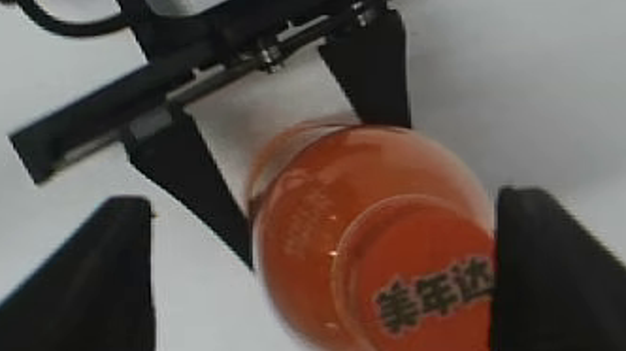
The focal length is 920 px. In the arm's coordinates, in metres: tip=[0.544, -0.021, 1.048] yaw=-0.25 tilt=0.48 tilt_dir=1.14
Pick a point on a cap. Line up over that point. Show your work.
Cap: at (423, 289)
Going straight down, the gripper lands at: (289, 204)
Error right in the picture ≈ 0.020 m
Error up in the picture ≈ -0.009 m
Picture right, in the arm's axes = (cos(yaw), sin(yaw)) = (cos(-0.25), sin(-0.25)) = (0.969, -0.247)
Picture up, in the arm's axes = (-sin(yaw), cos(yaw)) = (0.247, 0.969)
Move = error right × picture right + error up × picture up = 0.020 × (0.969, -0.247) + (-0.009) × (0.247, 0.969) = (0.017, -0.014) m
Goal = tip + move = (0.544, -0.021) + (0.017, -0.014) = (0.561, -0.035) m
Distance to move = √(0.017² + (-0.014)²) = 0.022 m
Lined up before the move (within 0.02 m)? 0.022 ≥ 0.02, so no
